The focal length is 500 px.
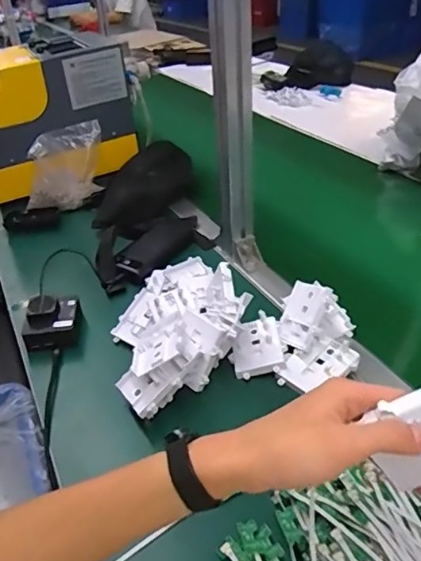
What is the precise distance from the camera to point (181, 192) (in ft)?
3.05

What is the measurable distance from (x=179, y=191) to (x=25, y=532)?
0.68m

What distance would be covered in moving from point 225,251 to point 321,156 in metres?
0.40

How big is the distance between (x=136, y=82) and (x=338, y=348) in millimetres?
712

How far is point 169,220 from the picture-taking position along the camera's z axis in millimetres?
939

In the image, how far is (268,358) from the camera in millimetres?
615

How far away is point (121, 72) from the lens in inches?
37.43

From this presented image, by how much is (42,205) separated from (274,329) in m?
0.56

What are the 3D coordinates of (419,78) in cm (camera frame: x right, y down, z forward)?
(38.1, -37.5, 94.9)

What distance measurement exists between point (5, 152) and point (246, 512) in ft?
2.57

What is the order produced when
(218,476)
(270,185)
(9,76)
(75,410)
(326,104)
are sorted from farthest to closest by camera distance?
(326,104)
(270,185)
(9,76)
(75,410)
(218,476)

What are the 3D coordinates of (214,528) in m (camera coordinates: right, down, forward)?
(0.001, 0.220, 0.468)

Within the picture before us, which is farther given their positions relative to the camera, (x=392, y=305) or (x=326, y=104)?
(x=326, y=104)

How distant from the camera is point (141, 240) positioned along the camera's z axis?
0.83m

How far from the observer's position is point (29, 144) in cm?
94.2

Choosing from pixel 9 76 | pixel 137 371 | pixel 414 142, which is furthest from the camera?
pixel 414 142

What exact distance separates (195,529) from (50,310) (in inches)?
13.21

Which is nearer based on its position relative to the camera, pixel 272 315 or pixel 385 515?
pixel 385 515

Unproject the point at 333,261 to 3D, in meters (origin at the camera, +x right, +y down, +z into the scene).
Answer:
(0.270, -0.046, 1.161)

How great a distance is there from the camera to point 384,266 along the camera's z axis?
1.13 metres

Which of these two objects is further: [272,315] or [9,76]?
[9,76]

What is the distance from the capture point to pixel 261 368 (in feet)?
2.00

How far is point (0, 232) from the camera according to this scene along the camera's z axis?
930 mm
